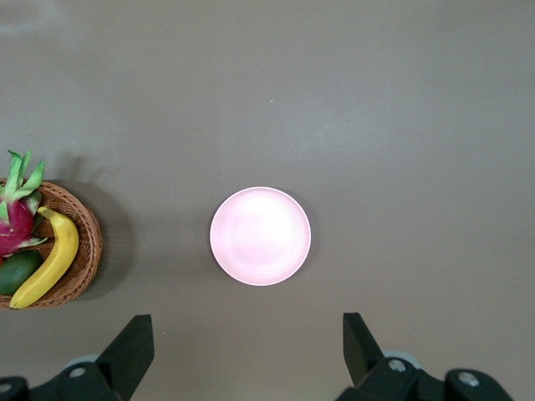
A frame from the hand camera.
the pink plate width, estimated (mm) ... 195
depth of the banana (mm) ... 600
